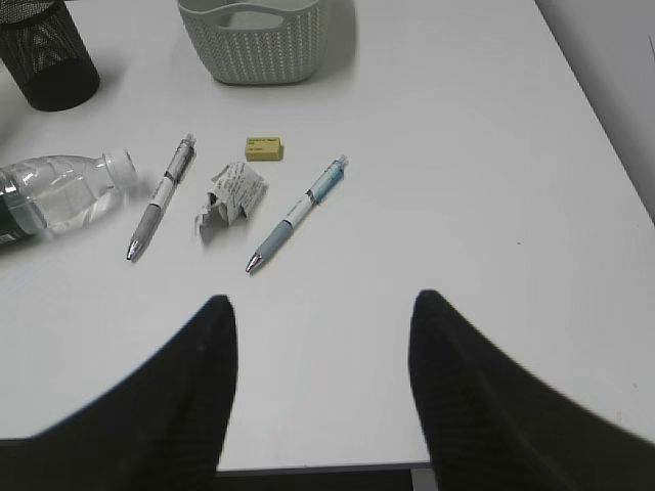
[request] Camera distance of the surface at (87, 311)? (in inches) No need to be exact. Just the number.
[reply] 15
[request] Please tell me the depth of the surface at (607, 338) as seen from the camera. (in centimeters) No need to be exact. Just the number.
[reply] 35
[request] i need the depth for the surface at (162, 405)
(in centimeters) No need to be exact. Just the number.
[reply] 7
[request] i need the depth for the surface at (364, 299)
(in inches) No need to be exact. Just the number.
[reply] 15
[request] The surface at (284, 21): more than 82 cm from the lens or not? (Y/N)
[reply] N.
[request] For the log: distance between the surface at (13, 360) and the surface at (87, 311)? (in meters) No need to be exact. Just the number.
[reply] 0.06
